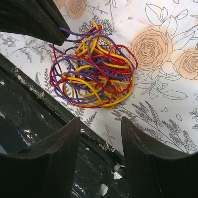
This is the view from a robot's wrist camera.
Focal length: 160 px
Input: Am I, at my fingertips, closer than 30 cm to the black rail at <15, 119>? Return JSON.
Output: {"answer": true}
